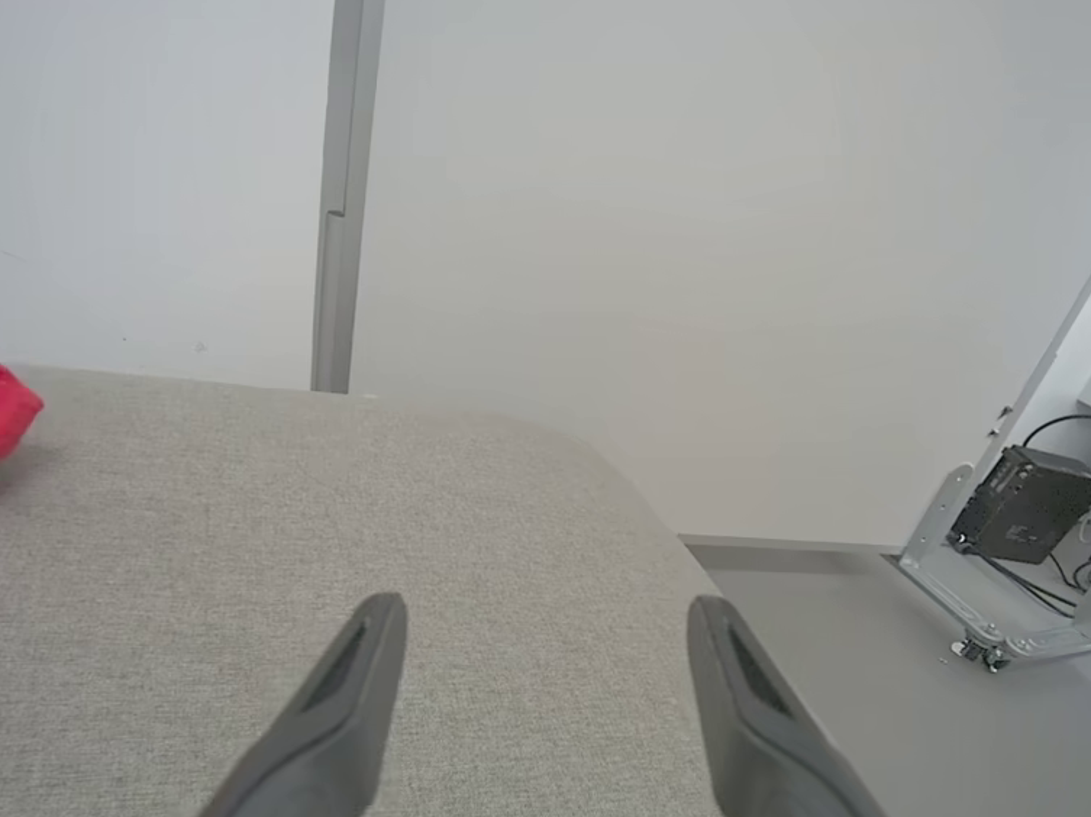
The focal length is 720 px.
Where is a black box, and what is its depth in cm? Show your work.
Location: (1038, 490)
Edges: (992, 556), (1062, 457)
Size in the image = sqrt((1062 - 992)^2 + (556 - 457)^2) = 121 px
Real size: about 20.9 cm
Depth = focal length * real size / size in the image = 720 * 20.9 / 121 = 124.4 cm
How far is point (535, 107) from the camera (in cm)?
65.2
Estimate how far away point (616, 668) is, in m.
0.32
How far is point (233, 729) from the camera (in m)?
0.24
